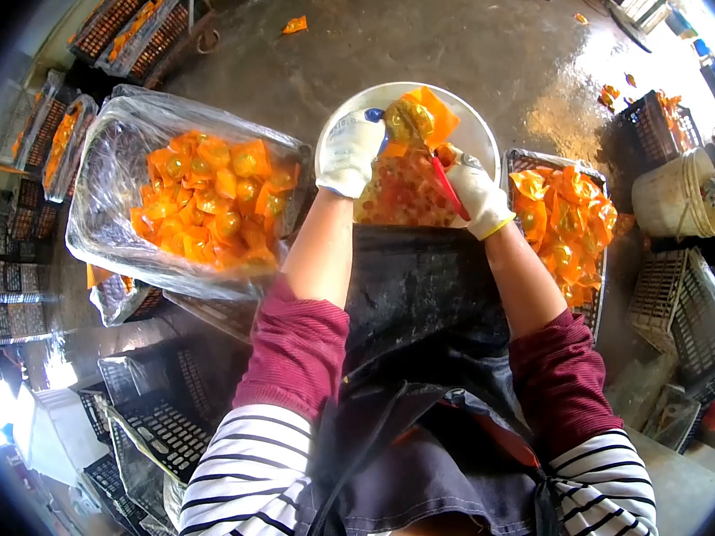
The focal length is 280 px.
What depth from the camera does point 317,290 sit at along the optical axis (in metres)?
0.284

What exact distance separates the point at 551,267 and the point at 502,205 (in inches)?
11.56

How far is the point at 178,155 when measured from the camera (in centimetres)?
46.1

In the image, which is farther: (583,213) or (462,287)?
(583,213)

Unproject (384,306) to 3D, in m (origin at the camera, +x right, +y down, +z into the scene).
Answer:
(0.035, 0.049, 0.347)

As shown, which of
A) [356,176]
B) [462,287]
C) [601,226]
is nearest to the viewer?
[356,176]

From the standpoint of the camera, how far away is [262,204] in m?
0.489

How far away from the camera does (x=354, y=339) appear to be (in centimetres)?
36.5

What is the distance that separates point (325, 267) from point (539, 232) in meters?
0.450

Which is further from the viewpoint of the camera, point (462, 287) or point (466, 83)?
point (466, 83)

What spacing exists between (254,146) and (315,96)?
49.4cm

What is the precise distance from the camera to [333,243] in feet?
0.945

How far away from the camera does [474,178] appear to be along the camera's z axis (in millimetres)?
307

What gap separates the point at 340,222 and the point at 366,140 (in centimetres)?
10.6

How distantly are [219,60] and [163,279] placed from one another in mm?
1169

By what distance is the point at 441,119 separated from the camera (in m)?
0.305

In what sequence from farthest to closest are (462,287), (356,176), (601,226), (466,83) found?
(466,83) → (601,226) → (462,287) → (356,176)

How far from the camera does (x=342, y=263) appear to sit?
0.981 feet

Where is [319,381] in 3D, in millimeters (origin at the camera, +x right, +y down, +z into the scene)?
(-34, 98, 222)

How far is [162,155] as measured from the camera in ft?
1.536

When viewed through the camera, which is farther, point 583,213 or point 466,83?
point 466,83

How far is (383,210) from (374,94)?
270mm

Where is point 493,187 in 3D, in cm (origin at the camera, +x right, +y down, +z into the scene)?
(17.1, -10.2, 30.7)
